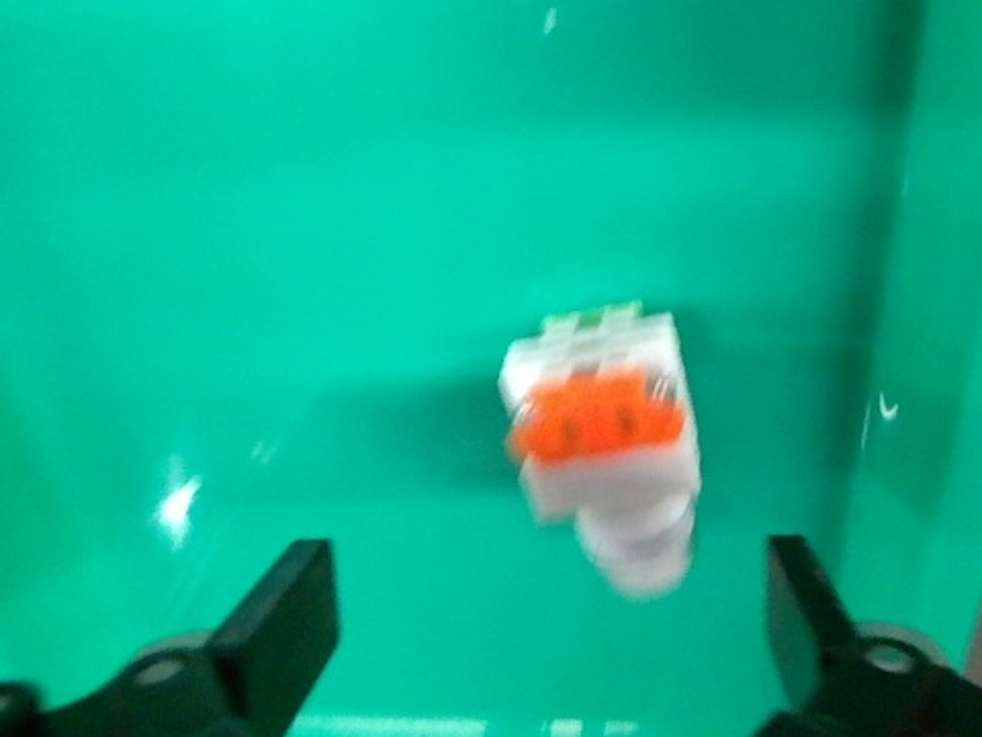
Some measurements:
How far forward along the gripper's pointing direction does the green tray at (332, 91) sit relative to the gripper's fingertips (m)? 0.007m.
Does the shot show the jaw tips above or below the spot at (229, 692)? Above.
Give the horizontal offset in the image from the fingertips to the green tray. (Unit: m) 0.045m left.
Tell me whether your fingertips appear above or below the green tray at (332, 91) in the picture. Below.
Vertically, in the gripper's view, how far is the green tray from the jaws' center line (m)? 0.104m up.
